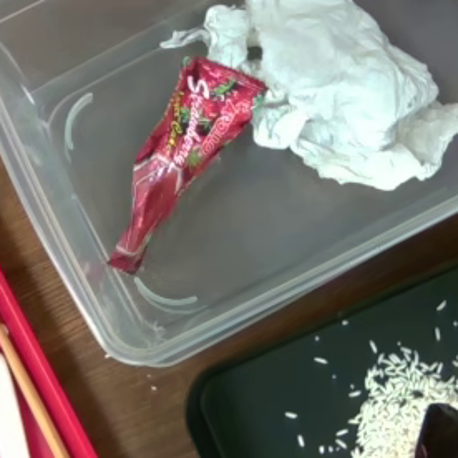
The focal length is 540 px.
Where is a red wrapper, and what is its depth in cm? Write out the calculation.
Location: (206, 118)
Edges: (124, 270), (229, 68)
Size in pixels = √((229 − 124)² + (270 − 68)²) = 228 px
Actual size ≈ 13.3 cm
Distance from the camera = focal length × actual size ÷ size in pixels = 540 × 13.3 ÷ 228 = 31.5 cm
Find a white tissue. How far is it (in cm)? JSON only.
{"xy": [350, 110], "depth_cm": 27.5}
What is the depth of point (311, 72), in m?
0.284
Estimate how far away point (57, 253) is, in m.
0.223
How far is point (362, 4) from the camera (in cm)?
34.7
